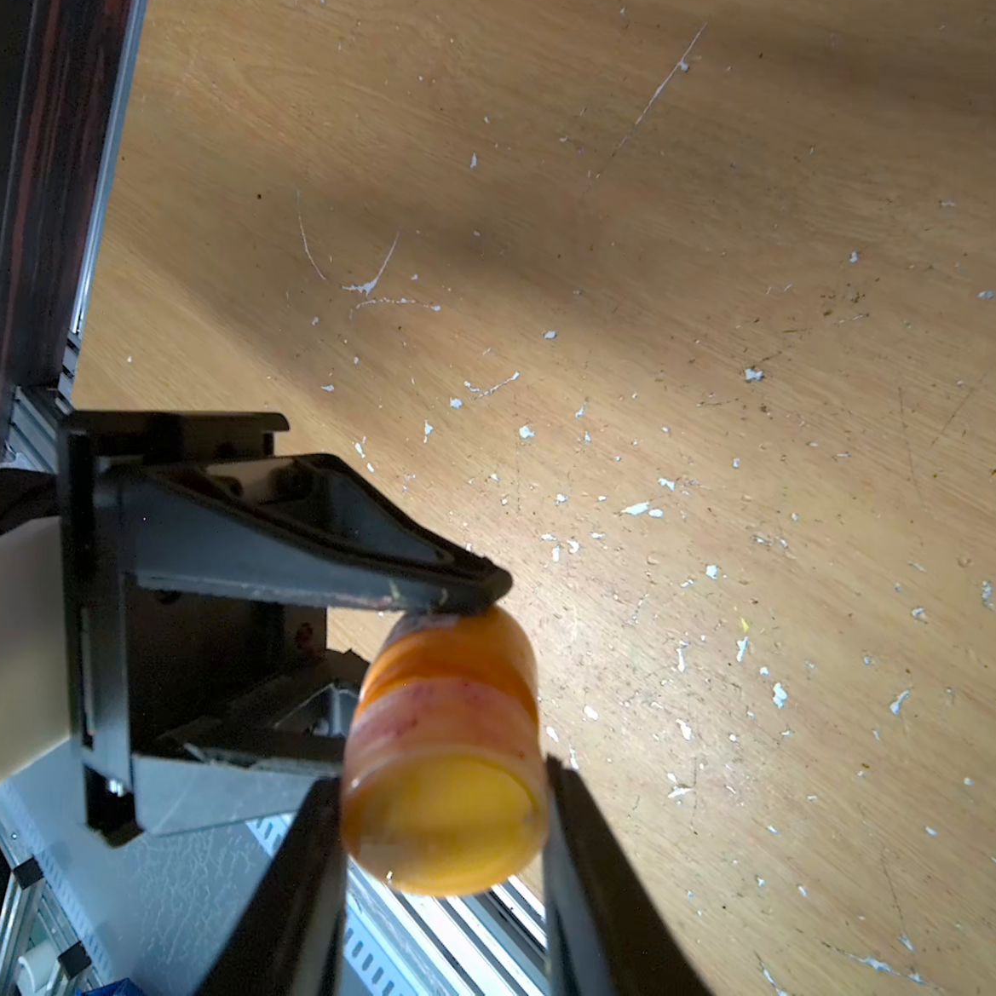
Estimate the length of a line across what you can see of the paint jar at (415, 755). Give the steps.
Real size ~ 2.9 cm
Edges: (344, 761), (539, 747)
Apparent size = sqrt((539 - 344)**2 + (761 - 747)**2) = 196 px
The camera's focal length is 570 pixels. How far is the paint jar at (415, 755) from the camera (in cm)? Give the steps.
Distance from the camera = focal length * real size / apparent size = 570 * 2.9 / 196 = 8.4 cm
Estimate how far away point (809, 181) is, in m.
0.246
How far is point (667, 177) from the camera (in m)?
0.275
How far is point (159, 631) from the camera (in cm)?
13.7
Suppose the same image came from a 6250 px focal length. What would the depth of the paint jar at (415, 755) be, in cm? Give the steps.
Distance from the camera = focal length * real size / apparent size = 6250 * 2.9 / 196 = 92.5 cm
